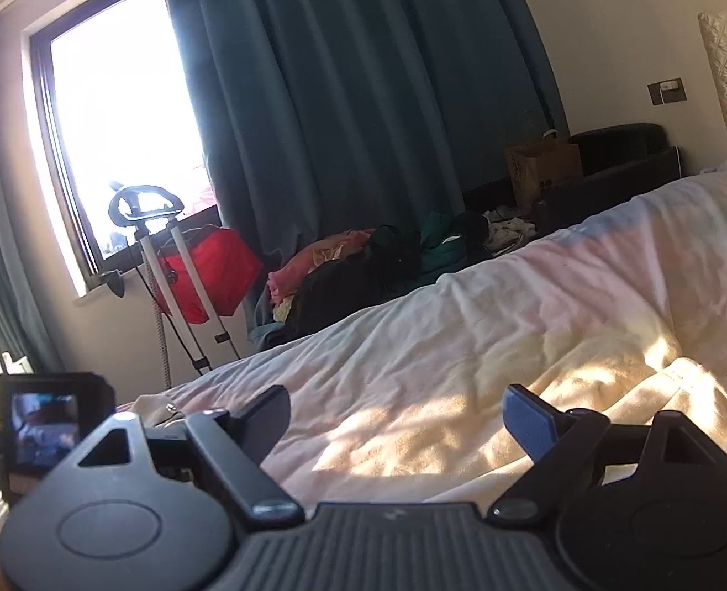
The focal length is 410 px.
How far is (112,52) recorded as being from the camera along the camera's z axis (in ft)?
4.682

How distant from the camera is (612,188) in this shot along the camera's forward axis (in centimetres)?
103.0

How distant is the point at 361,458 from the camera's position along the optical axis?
0.324 metres

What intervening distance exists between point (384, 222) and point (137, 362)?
121.7 centimetres

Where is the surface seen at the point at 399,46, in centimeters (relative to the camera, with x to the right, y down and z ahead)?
(12.8, -102.7, 147.6)

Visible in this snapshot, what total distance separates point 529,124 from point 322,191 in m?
0.950

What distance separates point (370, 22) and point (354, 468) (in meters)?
1.721

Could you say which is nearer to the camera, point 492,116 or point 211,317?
point 211,317

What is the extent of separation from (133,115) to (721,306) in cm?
203.4

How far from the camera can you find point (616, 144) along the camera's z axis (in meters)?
1.308

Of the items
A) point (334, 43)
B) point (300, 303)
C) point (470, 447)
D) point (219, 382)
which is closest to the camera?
point (470, 447)

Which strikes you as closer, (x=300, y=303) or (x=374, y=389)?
(x=374, y=389)

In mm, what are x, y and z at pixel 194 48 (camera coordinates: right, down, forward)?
(-713, -1000, 1361)

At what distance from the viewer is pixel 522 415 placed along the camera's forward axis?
0.355 ft

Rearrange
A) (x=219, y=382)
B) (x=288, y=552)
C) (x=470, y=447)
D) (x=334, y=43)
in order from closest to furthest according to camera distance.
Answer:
(x=288, y=552) → (x=470, y=447) → (x=219, y=382) → (x=334, y=43)

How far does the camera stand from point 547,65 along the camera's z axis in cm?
156.6

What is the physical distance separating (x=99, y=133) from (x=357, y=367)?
1786mm

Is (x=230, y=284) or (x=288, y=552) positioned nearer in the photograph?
(x=288, y=552)

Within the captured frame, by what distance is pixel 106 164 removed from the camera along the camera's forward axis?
1536 mm

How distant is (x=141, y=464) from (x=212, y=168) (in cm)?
154.0

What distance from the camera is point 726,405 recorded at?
0.194 metres

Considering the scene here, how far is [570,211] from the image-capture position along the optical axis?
1.030m

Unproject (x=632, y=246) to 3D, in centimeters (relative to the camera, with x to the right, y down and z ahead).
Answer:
(37.3, -6.9, 48.3)
